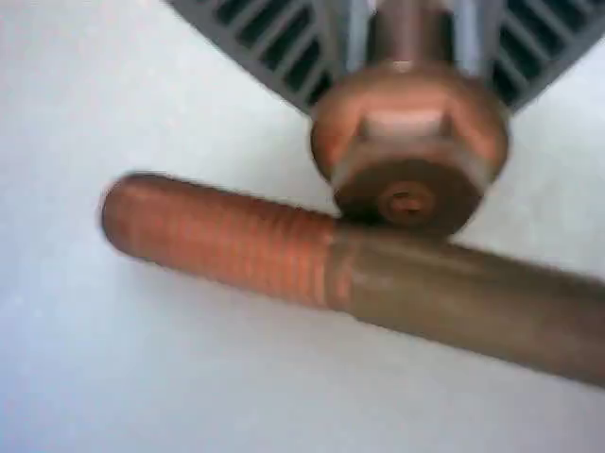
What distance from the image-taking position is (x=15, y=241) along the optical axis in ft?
0.43

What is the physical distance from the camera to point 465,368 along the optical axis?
0.445 feet

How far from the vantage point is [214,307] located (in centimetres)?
13.5

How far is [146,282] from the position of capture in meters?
0.13

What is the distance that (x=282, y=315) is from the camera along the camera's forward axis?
0.13 meters

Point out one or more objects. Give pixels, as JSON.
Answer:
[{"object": "gripped bolt", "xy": [406, 142]}]

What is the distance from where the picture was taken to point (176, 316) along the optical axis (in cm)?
14.0

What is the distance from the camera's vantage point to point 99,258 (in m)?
0.13

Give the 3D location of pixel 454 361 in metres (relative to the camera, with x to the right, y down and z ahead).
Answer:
(0.051, 0.044, 0.135)

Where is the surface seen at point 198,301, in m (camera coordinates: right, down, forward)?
(-0.030, 0.025, 0.135)

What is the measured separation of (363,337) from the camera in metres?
0.13
